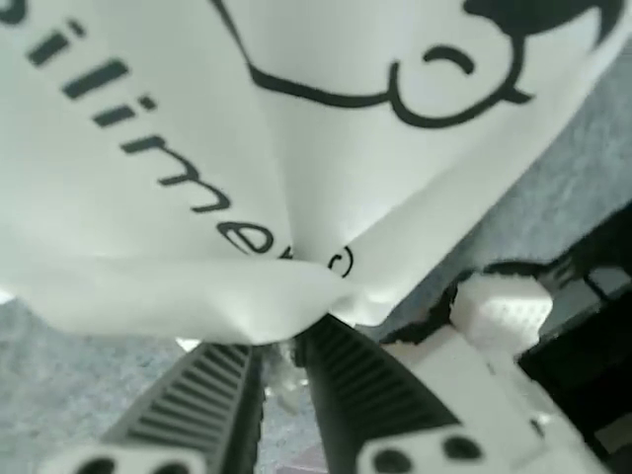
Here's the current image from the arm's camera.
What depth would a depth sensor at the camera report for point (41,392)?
142 mm or so.
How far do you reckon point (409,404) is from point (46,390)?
Somewhere around 119 mm.
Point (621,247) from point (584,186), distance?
It comes to 74 mm.
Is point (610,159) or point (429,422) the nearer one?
point (429,422)
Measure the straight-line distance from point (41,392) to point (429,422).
~124 mm
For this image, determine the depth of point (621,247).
It's about 237 mm away.
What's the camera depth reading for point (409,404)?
The depth is 87 mm.
